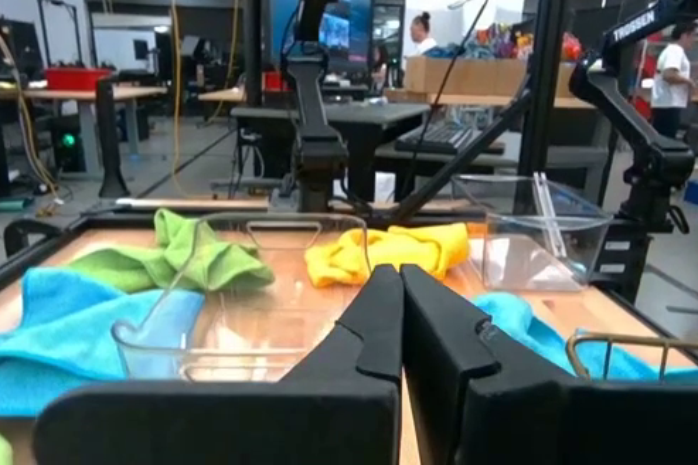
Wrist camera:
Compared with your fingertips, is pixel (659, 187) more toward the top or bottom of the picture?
top
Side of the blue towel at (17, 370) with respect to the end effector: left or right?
left
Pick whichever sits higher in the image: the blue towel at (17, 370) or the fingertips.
the fingertips
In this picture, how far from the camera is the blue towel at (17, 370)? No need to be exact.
about 33 centimeters
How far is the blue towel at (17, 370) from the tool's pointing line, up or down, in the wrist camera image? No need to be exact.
down: 16 centimeters
